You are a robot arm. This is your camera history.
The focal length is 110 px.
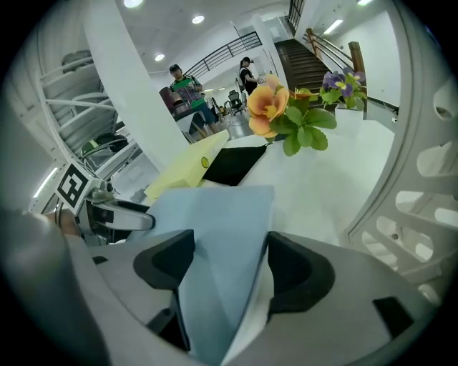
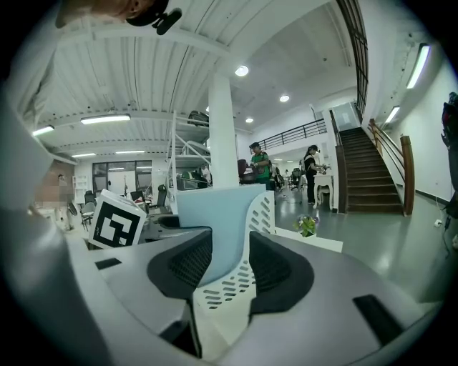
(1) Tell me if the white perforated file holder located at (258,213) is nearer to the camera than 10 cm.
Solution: No.
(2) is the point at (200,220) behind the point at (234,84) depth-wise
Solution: No.
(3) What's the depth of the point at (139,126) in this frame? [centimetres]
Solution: 251.7
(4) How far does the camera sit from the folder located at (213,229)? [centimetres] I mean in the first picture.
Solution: 9.9
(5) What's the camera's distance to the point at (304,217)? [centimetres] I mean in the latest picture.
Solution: 46.1
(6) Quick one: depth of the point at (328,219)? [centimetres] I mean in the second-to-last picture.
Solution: 9.7
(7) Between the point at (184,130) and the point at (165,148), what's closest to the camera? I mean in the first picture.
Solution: point at (165,148)
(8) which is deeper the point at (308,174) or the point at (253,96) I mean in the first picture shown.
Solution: point at (308,174)
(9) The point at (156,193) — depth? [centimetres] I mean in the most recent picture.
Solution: 466.5
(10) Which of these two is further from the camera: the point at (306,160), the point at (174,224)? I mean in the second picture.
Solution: point at (306,160)
